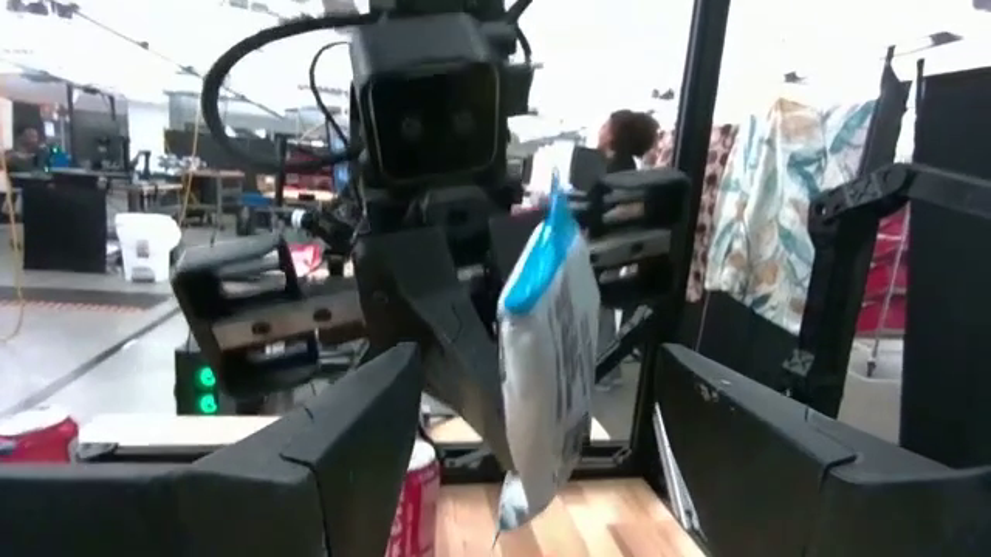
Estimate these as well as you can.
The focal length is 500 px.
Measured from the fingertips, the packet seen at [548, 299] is 2.7 cm away.
